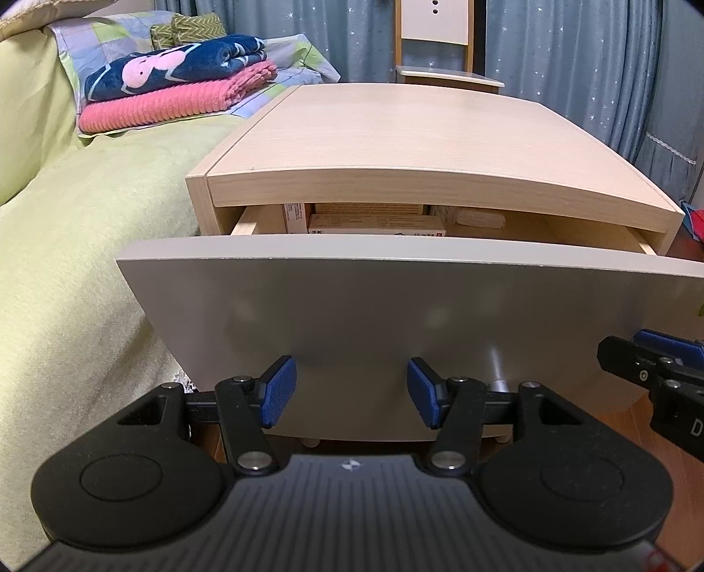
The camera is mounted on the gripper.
Looking through the camera, the spot at pixel (552, 106) is about 1.344 metres away.
The camera is separated from the spot at pixel (520, 235) by 0.337 metres.
From where the picture was taken, the spot at pixel (434, 291) is about 0.121 metres away.
The direct distance between the spot at pixel (520, 235) and the spot at pixel (92, 299) works out to 0.462 metres.
For the spot at pixel (142, 374) versus the spot at pixel (92, 299), the deeper object is the spot at pixel (142, 374).
The camera sees the spot at pixel (541, 123) at a depth of 0.297 metres.
